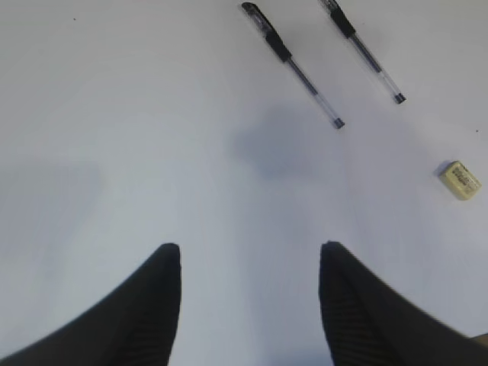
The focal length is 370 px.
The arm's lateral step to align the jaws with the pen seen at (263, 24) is 14 mm to the right.
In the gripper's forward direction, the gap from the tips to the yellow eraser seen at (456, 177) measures 231 mm.
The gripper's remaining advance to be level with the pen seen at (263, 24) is 289 mm.
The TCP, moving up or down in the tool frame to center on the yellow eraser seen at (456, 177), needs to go 61 mm down.
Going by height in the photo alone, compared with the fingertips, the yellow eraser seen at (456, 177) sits higher.
